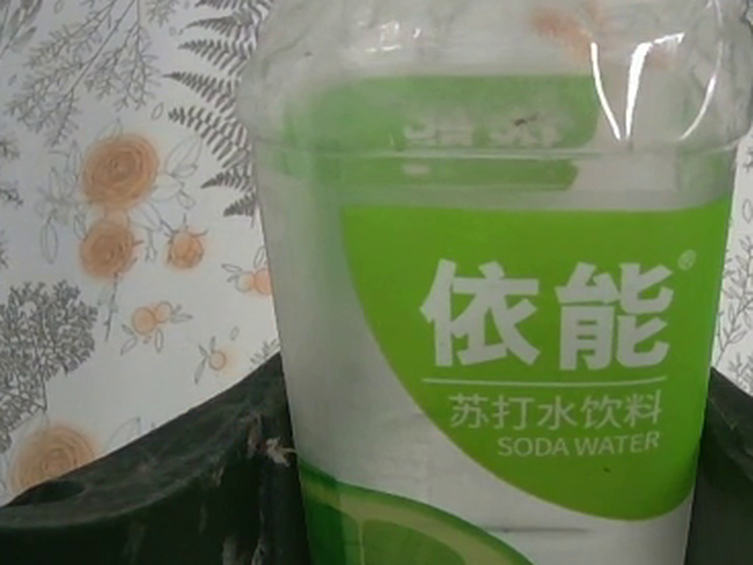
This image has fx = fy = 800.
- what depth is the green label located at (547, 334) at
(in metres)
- 0.085 metres.
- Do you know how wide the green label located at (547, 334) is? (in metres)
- 0.036 metres.
